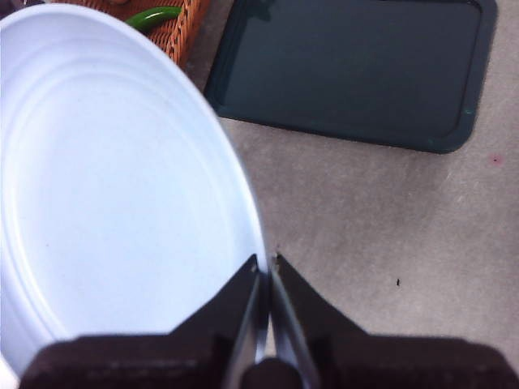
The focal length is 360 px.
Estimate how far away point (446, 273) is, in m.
0.303
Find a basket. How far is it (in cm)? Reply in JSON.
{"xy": [175, 36], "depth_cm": 36.0}
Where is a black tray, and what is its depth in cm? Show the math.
Pixel: (383, 72)
Opposite edges: (222, 39), (483, 79)
Apparent size = √((483 − 222)² + (79 − 39)²) = 264 px
Real size ≈ 27.0 cm
Distance = focal length × real size / apparent size = 360 × 27.0 / 264 = 36.8 cm
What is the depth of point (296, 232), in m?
0.346
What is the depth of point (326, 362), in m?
0.062
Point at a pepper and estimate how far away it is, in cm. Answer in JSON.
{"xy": [150, 18], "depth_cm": 43.8}
